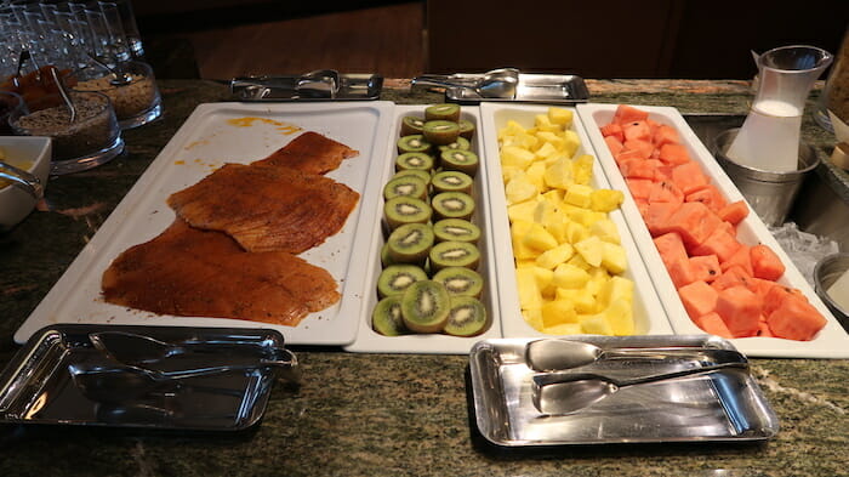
Quick check: width of the white serving dish with pineapple at (560, 232)? 0.159 metres
Let me know the depth of the white serving dish with pineapple at (560, 232). 0.824 metres
Compute the real length of the stainless steel tray at (627, 405). 0.268 metres
Depth check: which is nearer the camera, the orange fish fillet at (216, 279) or the stainless steel tray at (627, 405)? the stainless steel tray
What is the longest measurement of the orange fish fillet at (216, 279)? 0.263 metres
